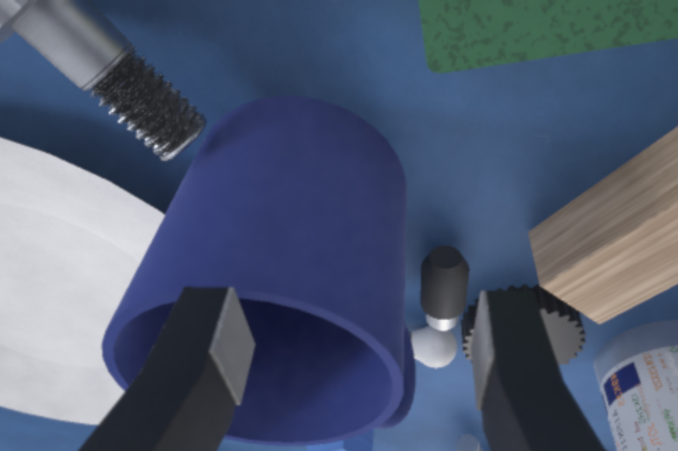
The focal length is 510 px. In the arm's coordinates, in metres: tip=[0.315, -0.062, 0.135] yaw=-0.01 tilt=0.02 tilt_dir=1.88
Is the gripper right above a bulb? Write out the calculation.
Bulb: at (434, 346)
Where the gripper would land: (379, 108)
Error right in the image: about 0.024 m
Error up in the image: about -0.120 m
Image right, in the arm's axes = (cos(yaw), sin(yaw)) = (cos(-0.01), sin(-0.01)) = (1.000, -0.010)
Image up, in the arm's axes = (-sin(yaw), cos(yaw)) = (0.010, 1.000)
Move = error right * image right + error up * image up = 0.024 * (1.000, -0.010) + (-0.120) * (0.010, 1.000) = (0.023, -0.120) m
Goal = tip + move = (0.315, -0.062) + (0.023, -0.120) = (0.338, -0.182) m
Length of the move = sqrt(0.023^2 + (-0.120)^2) = 0.122 m
Lined up (within 0.02 m)? 0.122 >= 0.02, so no
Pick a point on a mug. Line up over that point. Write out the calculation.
Mug: at (291, 242)
Where the gripper would land: (379, 108)
Error right in the image: about -0.019 m
Error up in the image: about 0.003 m
Image right, in the arm's axes = (cos(yaw), sin(yaw)) = (cos(-0.01), sin(-0.01)) = (1.000, -0.010)
Image up, in the arm's axes = (-sin(yaw), cos(yaw)) = (0.010, 1.000)
Move = error right * image right + error up * image up = -0.019 * (1.000, -0.010) + 0.003 * (0.010, 1.000) = (-0.019, 0.003) m
Goal = tip + move = (0.315, -0.062) + (-0.019, 0.003) = (0.296, -0.059) m
Length of the move = sqrt((-0.019)^2 + 0.003^2) = 0.019 m
Lined up already (within 0.02 m)? 0.019 < 0.02, so yes
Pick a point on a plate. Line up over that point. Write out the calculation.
Plate: at (30, 275)
Where the gripper would land: (379, 108)
Error right in the image: about -0.170 m
Error up in the image: about -0.088 m
Image right, in the arm's axes = (cos(yaw), sin(yaw)) = (cos(-0.01), sin(-0.01)) = (1.000, -0.010)
Image up, in the arm's axes = (-sin(yaw), cos(yaw)) = (0.010, 1.000)
Move = error right * image right + error up * image up = -0.170 * (1.000, -0.010) + (-0.088) * (0.010, 1.000) = (-0.171, -0.086) m
Goal = tip + move = (0.315, -0.062) + (-0.171, -0.086) = (0.144, -0.148) m
Length of the move = sqrt((-0.171)^2 + (-0.086)^2) = 0.191 m
Lined up already (within 0.02 m)? 0.191 >= 0.02, so no
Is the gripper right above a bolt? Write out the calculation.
Bolt: at (80, 59)
Where the gripper would land: (379, 108)
Error right in the image: about -0.076 m
Error up in the image: about 0.033 m
Image right, in the arm's axes = (cos(yaw), sin(yaw)) = (cos(-0.01), sin(-0.01)) = (1.000, -0.010)
Image up, in the arm's axes = (-sin(yaw), cos(yaw)) = (0.010, 1.000)
Move = error right * image right + error up * image up = -0.076 * (1.000, -0.010) + 0.033 * (0.010, 1.000) = (-0.076, 0.034) m
Goal = tip + move = (0.315, -0.062) + (-0.076, 0.034) = (0.239, -0.028) m
Length of the move = sqrt((-0.076)^2 + 0.034^2) = 0.083 m
Lined up (within 0.02 m)? 0.083 >= 0.02, so no
